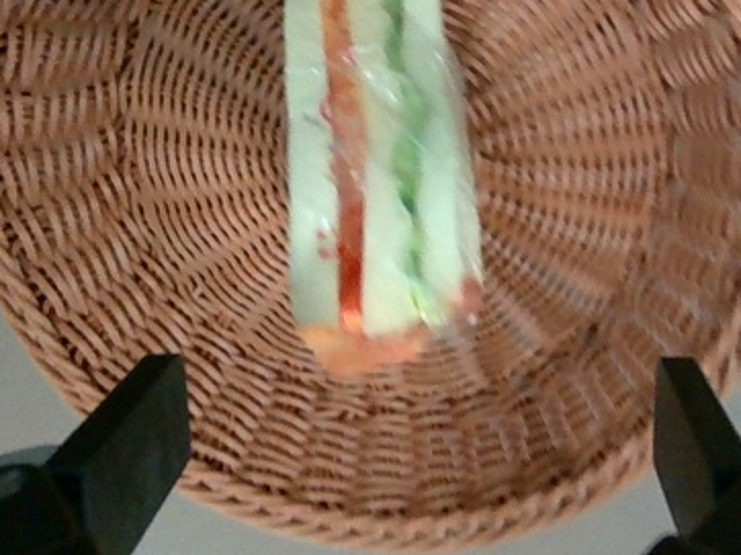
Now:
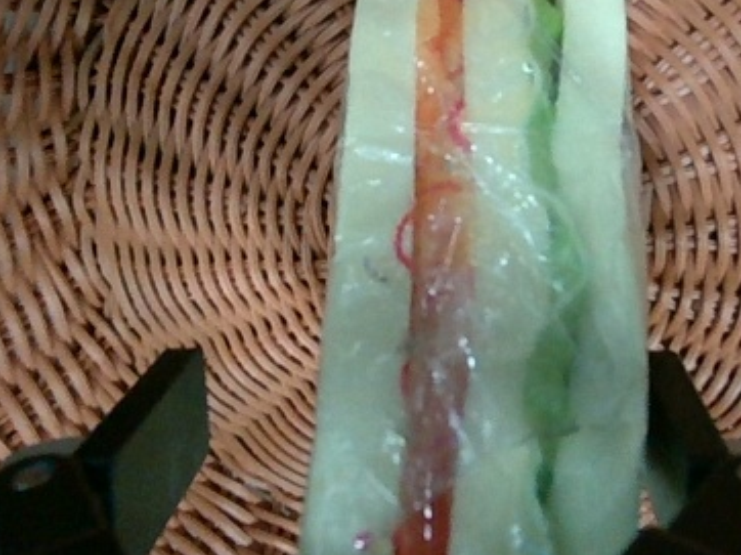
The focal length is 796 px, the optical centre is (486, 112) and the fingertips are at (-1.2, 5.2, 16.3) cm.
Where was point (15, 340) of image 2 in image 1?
[97, 272]
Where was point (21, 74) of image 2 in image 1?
[84, 91]
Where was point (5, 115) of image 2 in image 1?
[76, 119]
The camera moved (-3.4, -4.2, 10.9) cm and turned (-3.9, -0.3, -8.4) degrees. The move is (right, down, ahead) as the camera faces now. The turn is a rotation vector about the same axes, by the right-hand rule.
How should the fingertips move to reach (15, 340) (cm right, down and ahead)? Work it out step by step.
Same point in image 1: (97, 272)
Lens distortion: small
Without the rotation = (97, 272) rotated by (3.9, 0.3, 8.4) degrees = (91, 159)
Shift in y = 159 - 340 = -181 px
Pixels from centre = 159 - 112 = 47 px
Depth = (focal length * move down - pixels from centre * move ahead) / shift = (796 * (-4.2) - 47 * 10.9) / (-181) = (-3343.2 - 512.3) / (-181) = -3855.5 / (-181) = 21.3 cm
Right of the camera = (x - centre x) * depth / focal length = (15 - 486) * 21.3 / 796 = -12.6 cm
Down from the camera = (y - centre y) * depth / focal length = (340 - 112) * 21.3 / 796 = 6.1 cm
From the fingertips = (right, down, depth) - fingertips = (-12.6, 6.1, 21.3) - (-1.2, 5.2, 16.3) = (-11.4, 0.9, 5.0) cm
Between the fingers? no
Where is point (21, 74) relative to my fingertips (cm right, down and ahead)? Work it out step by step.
Same point in image 1: (84, 91)
Lens distortion: small
Without the rotation = (84, 91) rotated by (3.9, 0.3, 8.4) degrees = (98, -22)
Shift in y = -22 - 74 = -96 px
Pixels from centre = -22 - 112 = -134 px
Depth = (focal length * move down - pixels from centre * move ahead) / shift = (796 * (-4.2) - (-134) * 10.9) / (-96) = (-3343.2 - (-1460.6)) / (-96) = -1882.6 / (-96) = 19.6 cm
Right of the camera = (x - centre x) * depth / focal length = (21 - 486) * 19.6 / 796 = -11.4 cm
Down from the camera = (y - centre y) * depth / focal length = (74 - 112) * 19.6 / 796 = -0.9 cm
From the fingertips = (right, down, depth) - fingertips = (-11.4, -0.9, 19.6) - (-1.2, 5.2, 16.3) = (-10.2, -6.1, 3.3) cm
Between the fingers? no
